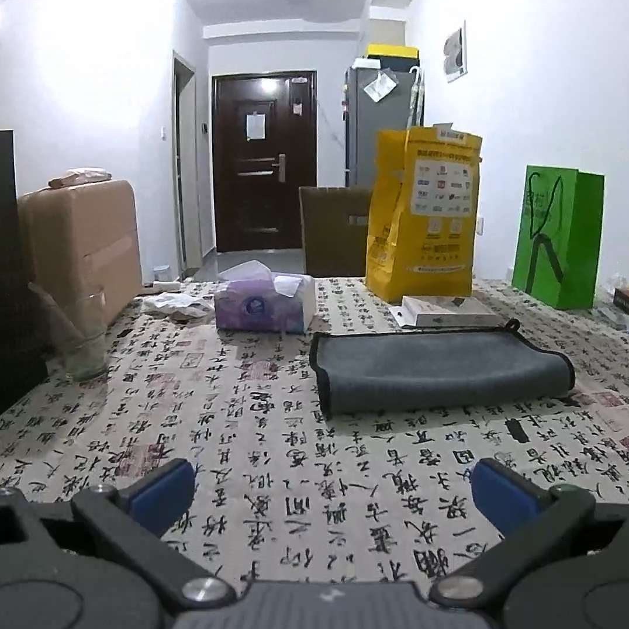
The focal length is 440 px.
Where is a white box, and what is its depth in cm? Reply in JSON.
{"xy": [447, 315], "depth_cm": 64.0}
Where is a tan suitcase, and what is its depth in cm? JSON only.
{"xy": [85, 239], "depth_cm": 51.9}
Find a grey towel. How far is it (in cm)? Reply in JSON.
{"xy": [439, 368], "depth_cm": 47.6}
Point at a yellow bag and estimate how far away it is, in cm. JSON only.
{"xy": [422, 223], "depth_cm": 68.6}
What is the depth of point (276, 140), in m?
4.360
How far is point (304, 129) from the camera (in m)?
4.323
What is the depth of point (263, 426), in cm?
40.7
